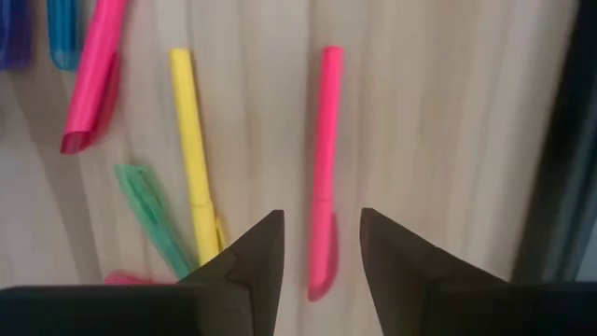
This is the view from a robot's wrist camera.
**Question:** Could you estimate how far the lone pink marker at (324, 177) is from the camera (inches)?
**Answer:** About 6.3 in.

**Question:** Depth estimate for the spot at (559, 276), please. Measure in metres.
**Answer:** About 0.173 m.

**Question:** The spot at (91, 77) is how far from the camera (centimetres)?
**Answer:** About 13.6 cm.

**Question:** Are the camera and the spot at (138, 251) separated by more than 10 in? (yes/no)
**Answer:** No.

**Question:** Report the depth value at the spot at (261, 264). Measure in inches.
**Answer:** About 2.5 in.

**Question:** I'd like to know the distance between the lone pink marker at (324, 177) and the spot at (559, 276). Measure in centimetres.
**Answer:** About 15.0 cm.

